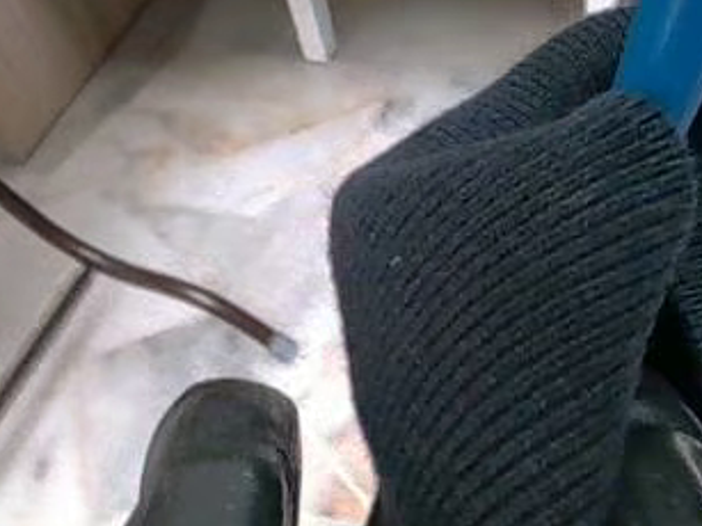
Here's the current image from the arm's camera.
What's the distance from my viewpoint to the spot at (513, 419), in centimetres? 6.2 centimetres
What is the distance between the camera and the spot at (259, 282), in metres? 1.034 metres
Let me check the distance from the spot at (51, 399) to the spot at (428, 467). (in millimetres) 993 millimetres
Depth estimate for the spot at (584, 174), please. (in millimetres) 69 millimetres
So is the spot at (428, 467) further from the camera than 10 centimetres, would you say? nope
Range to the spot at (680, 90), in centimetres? 7.7 centimetres
